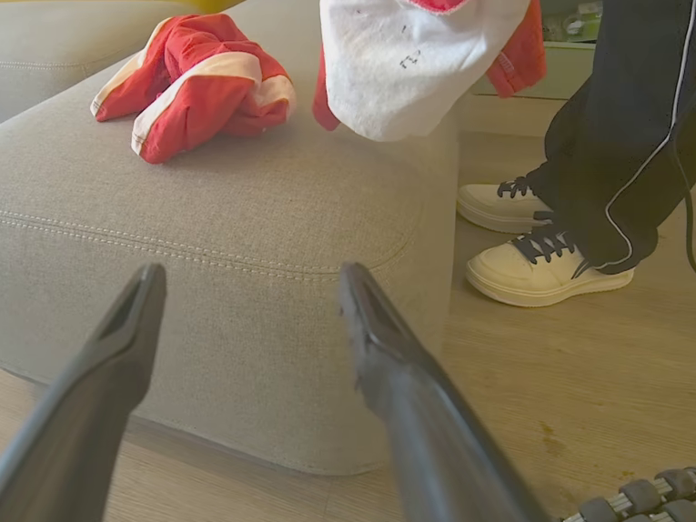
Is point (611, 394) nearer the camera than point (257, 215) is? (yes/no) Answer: No
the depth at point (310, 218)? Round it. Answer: 35 cm
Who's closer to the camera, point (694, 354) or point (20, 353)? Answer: Point (20, 353)
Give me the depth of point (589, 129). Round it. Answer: 67 cm
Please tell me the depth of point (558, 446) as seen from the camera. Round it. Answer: 62 cm
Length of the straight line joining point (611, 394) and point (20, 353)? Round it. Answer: 76 cm
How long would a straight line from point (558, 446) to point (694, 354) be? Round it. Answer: 30 cm
